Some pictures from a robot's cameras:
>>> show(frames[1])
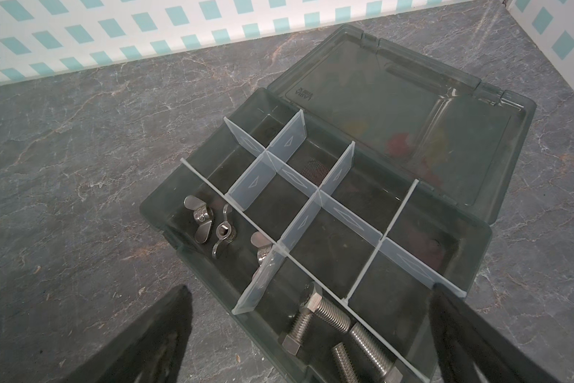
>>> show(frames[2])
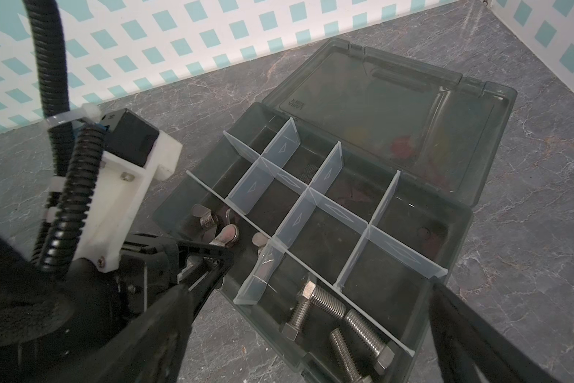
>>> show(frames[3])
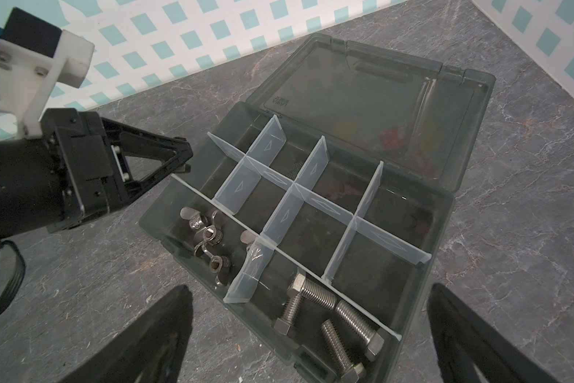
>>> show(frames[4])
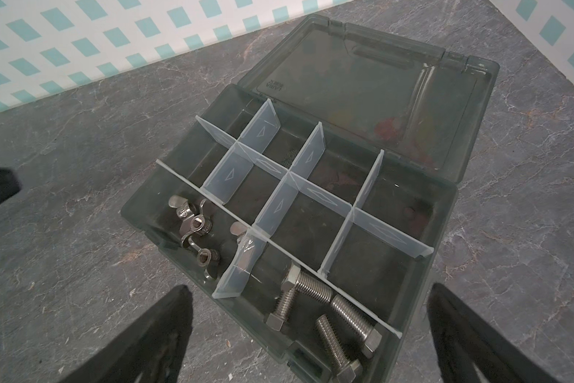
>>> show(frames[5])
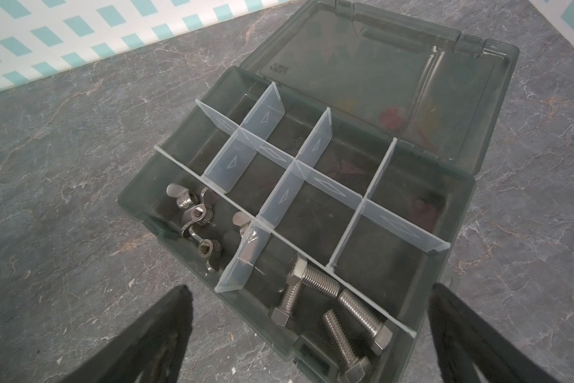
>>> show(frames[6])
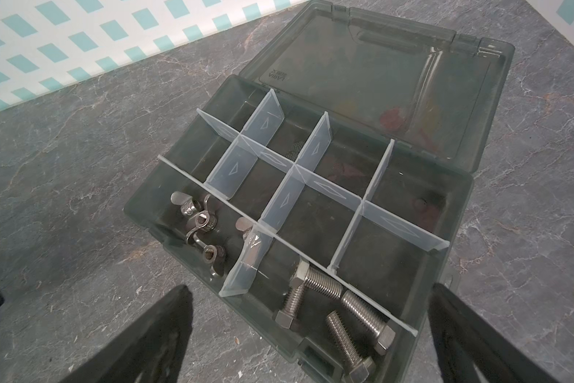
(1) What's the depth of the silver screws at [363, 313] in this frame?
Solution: roughly 21.2 centimeters
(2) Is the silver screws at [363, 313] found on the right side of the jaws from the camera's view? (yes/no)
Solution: yes
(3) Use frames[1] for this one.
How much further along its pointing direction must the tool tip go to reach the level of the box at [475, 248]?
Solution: roughly 10.6 centimeters
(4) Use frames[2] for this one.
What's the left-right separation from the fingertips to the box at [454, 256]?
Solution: right by 12.9 centimeters
